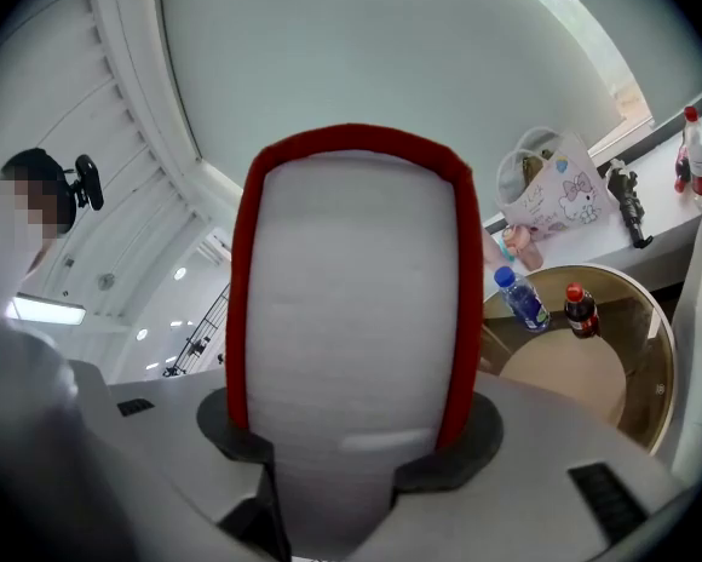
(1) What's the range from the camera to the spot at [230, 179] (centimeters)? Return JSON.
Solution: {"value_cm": 123.3}
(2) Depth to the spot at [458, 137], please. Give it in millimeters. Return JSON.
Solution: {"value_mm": 430}
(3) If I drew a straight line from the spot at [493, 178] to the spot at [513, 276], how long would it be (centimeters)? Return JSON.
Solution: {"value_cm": 41.3}
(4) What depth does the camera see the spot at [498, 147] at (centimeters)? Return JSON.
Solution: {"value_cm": 38.9}
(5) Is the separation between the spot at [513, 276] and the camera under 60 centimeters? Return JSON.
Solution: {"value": true}
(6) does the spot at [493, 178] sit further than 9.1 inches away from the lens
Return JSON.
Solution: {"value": true}
